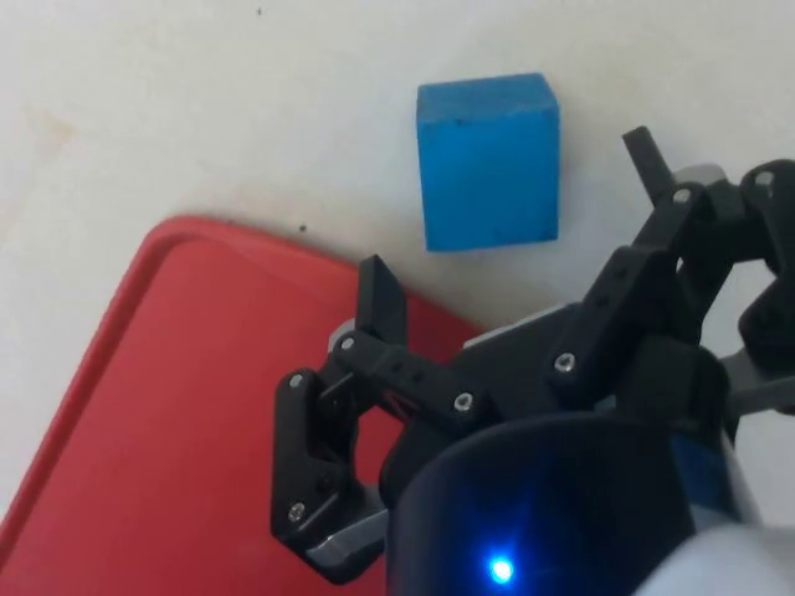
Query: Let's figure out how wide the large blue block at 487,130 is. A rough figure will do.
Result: 47 mm.
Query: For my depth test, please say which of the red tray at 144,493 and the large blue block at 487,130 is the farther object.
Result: The red tray.
